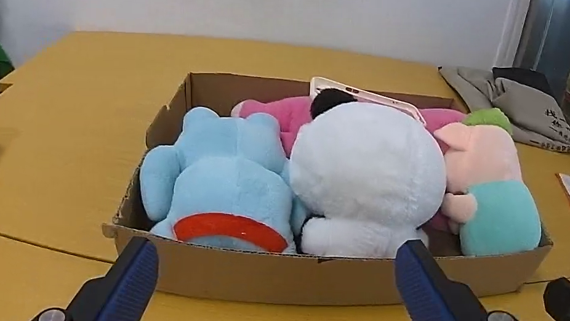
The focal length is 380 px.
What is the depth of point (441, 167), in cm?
34.4
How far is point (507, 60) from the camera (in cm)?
100.7
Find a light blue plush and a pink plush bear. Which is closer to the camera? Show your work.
Light blue plush: pixel (223, 164), depth: about 34.1 cm
Pink plush bear: pixel (292, 111), depth: about 51.7 cm
Compare the depths: 34.1 < 51.7
Closer: light blue plush
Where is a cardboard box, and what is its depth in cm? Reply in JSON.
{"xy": [206, 272], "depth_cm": 30.3}
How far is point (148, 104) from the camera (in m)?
0.638
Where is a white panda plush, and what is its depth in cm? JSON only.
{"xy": [367, 167], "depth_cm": 31.3}
